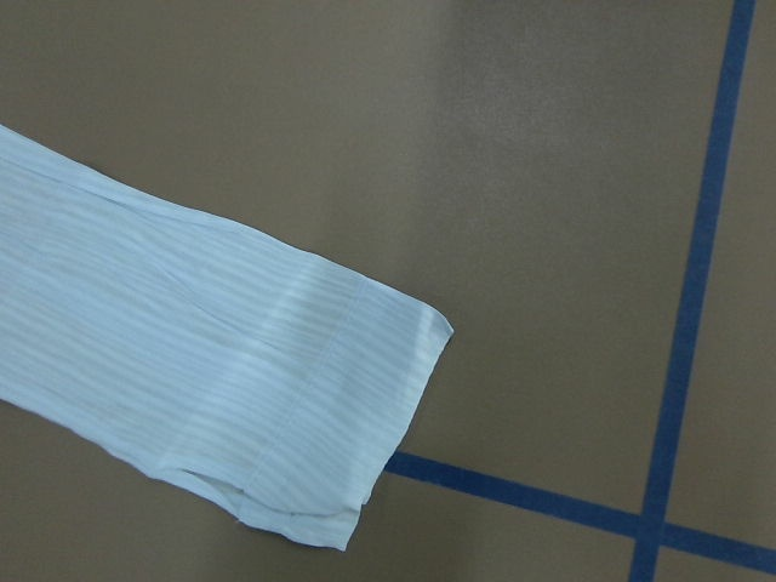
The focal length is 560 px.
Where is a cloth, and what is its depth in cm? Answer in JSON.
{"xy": [251, 372], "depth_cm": 25.9}
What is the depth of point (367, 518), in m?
0.248
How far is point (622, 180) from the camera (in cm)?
26.2
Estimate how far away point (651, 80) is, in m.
0.268
